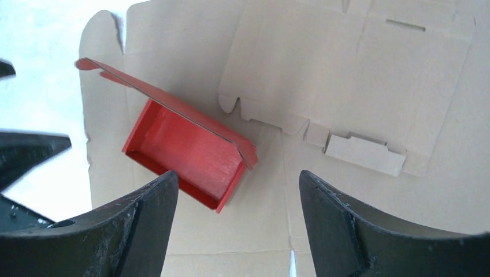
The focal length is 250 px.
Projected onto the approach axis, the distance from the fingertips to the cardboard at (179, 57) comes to 0.187 m.
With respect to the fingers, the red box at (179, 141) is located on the left.
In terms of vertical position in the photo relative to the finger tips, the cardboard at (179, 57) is further up.
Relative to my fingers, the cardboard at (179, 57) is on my left.
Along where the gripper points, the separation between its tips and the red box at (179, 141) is 0.110 m.
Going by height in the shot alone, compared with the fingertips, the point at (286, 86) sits higher.
